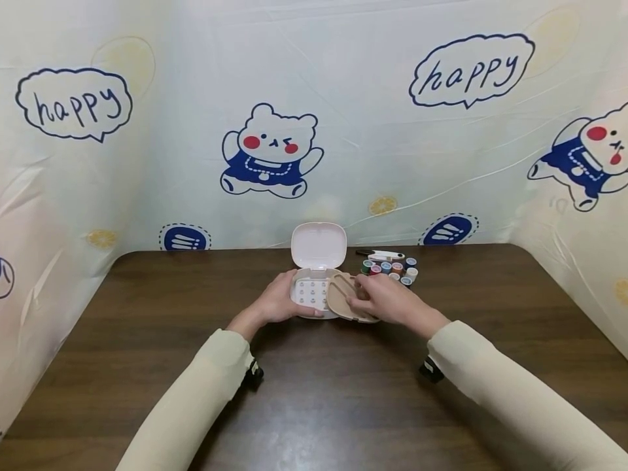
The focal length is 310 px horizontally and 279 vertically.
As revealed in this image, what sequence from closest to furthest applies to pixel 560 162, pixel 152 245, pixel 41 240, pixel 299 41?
pixel 299 41 < pixel 41 240 < pixel 560 162 < pixel 152 245

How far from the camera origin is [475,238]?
2.600ft

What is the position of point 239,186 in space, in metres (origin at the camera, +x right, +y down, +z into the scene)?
(-0.154, -0.111, 0.626)

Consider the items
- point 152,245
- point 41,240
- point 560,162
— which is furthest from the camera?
point 152,245

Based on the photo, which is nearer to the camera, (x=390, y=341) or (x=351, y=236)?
(x=390, y=341)

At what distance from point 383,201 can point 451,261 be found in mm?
263

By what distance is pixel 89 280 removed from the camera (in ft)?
2.21

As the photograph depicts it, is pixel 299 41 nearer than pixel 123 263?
Yes

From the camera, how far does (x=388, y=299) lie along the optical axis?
0.51 meters

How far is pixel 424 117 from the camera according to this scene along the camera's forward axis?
1.756 feet

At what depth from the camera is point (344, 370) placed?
1.721 ft

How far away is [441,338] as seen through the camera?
0.44 meters

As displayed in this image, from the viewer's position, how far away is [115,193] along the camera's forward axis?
0.59m

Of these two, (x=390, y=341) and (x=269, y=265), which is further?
(x=269, y=265)

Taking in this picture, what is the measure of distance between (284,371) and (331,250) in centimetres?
27.6

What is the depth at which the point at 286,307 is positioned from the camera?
1.725 ft

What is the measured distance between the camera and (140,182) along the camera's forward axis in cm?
59.5

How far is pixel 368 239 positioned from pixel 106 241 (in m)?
0.59

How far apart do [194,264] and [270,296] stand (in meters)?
0.31

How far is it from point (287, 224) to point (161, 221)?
293 mm

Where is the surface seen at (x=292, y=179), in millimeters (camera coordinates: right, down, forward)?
(-44, -126, 619)

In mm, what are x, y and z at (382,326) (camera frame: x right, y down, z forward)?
(131, 196, 600)

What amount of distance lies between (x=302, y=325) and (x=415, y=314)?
223 mm
